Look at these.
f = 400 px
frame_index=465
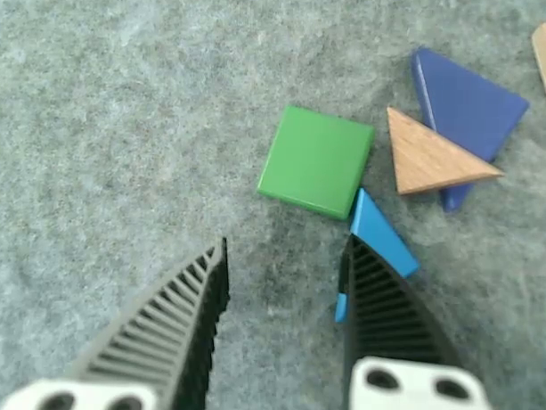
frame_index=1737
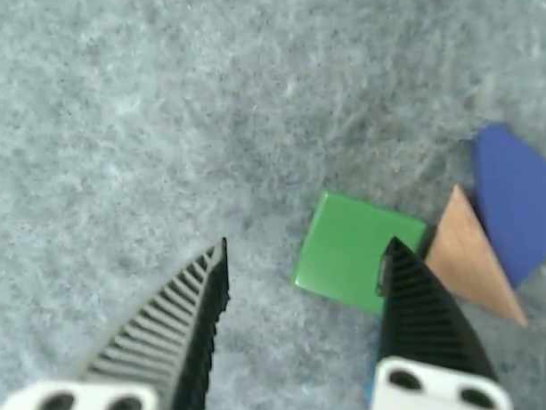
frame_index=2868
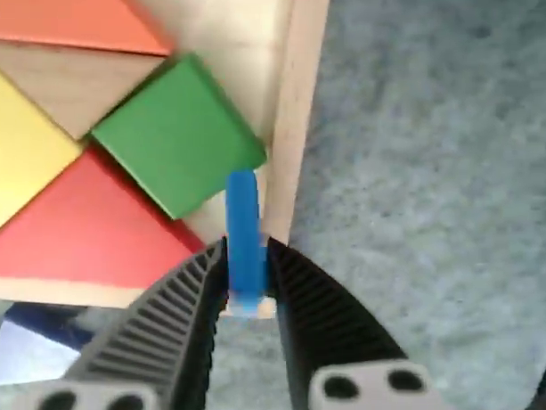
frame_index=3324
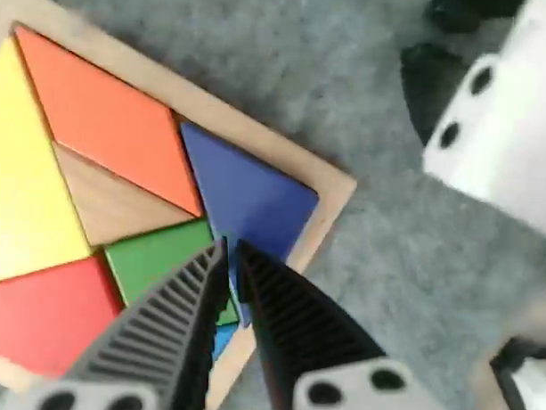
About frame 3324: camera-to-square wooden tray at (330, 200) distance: 125 mm.
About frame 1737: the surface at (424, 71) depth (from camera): 121 mm.
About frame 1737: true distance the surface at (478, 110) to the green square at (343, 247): 58 mm.
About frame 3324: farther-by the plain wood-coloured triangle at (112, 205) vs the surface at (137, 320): 34 mm.
